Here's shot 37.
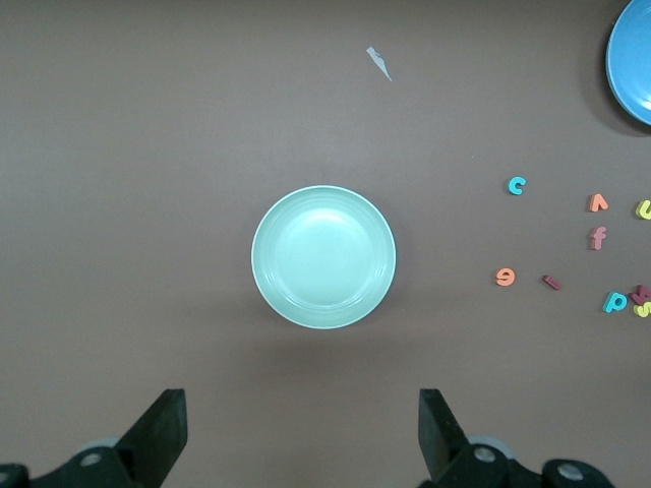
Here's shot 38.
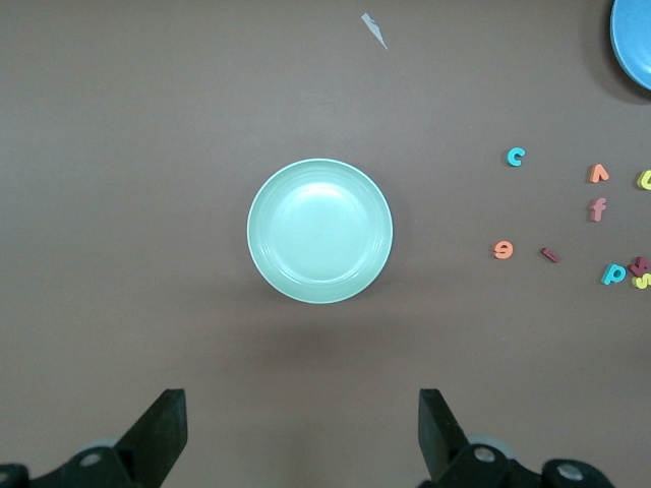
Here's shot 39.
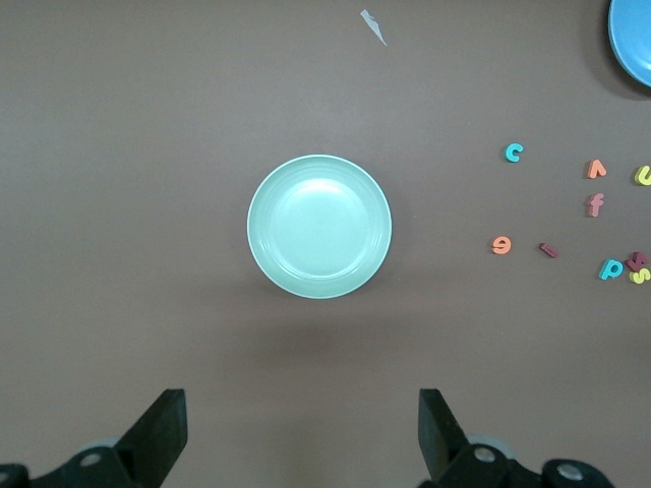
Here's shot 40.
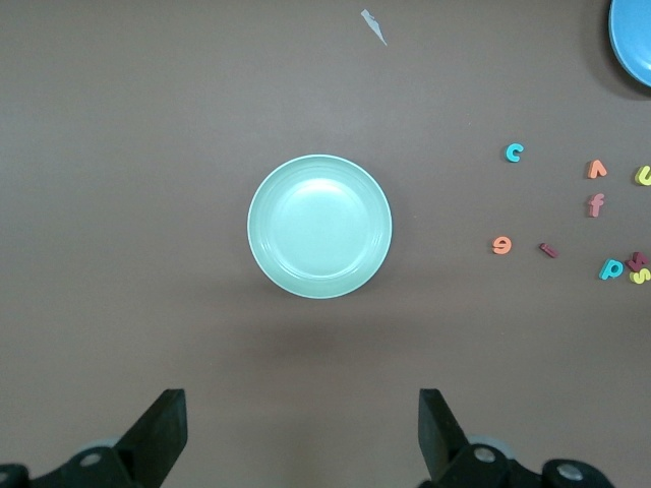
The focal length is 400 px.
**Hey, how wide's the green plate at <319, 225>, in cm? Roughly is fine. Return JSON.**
{"answer_cm": 20}

